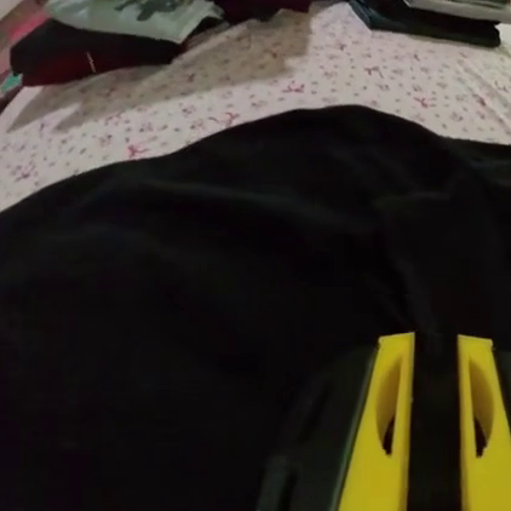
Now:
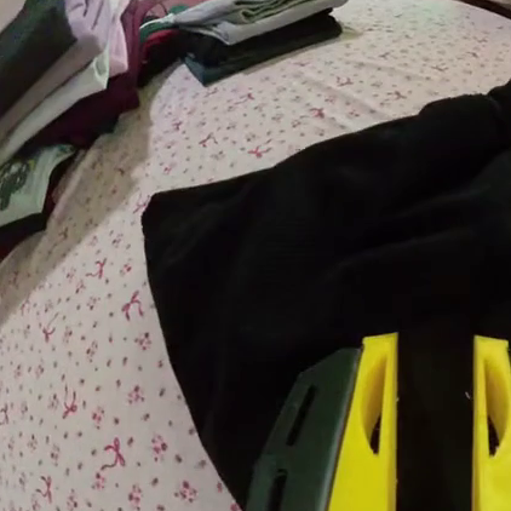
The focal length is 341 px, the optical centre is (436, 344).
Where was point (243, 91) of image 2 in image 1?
[410, 50]
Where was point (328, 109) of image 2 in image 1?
[489, 102]
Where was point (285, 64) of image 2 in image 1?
[448, 48]
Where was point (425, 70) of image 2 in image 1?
out of view
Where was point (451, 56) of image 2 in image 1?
out of view
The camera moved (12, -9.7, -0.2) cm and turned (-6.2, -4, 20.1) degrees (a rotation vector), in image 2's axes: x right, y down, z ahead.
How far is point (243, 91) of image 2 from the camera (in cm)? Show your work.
Same point in image 1: (410, 50)
Lens distortion: too large to triangulate
Estimated depth: about 41.5 cm
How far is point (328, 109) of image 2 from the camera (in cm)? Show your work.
Same point in image 1: (489, 102)
Lens distortion: too large to triangulate
Estimated depth: about 40.5 cm
